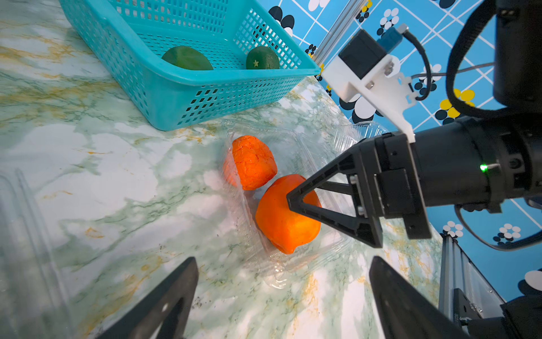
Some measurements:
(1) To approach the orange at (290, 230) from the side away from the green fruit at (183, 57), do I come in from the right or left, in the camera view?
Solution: right
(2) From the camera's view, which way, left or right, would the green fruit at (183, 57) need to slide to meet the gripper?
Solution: right
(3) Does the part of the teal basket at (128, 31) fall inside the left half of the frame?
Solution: yes
